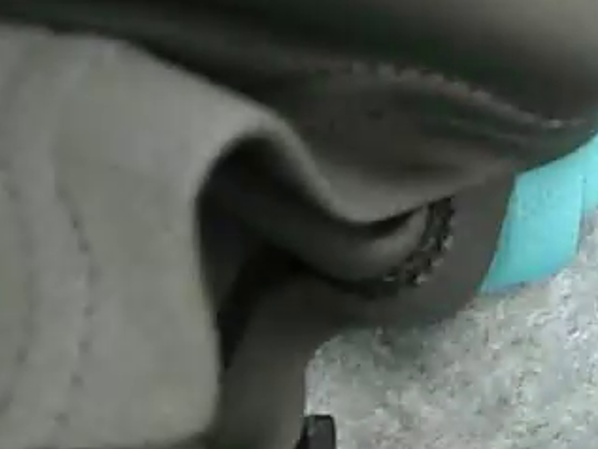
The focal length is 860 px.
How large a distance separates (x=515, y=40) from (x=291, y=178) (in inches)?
0.91

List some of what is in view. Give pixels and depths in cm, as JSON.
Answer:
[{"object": "dark shirt", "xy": [16, 234], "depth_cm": 7.0}]

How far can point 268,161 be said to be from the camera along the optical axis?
7.4 cm

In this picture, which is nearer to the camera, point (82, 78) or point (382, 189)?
point (82, 78)

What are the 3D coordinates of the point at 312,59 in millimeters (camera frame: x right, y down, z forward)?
(1, -15, 80)

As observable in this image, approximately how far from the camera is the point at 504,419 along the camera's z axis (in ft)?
0.451

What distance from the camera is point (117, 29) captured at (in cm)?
7.2

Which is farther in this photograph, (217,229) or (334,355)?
(334,355)

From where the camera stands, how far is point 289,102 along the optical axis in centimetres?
8.6

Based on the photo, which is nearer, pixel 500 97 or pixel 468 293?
pixel 500 97

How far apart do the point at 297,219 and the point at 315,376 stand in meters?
0.051

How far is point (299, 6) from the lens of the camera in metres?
0.071

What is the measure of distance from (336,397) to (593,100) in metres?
0.072

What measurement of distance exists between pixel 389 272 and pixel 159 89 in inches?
1.81

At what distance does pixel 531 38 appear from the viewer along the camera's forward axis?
7.6 centimetres

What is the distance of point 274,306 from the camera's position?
11.3 centimetres

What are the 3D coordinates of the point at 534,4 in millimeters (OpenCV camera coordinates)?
(20, -19, 74)

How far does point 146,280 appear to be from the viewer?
65 mm
